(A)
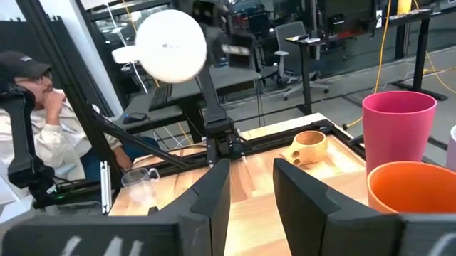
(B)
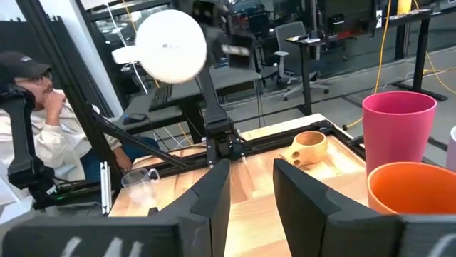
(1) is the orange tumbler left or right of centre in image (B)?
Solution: Right
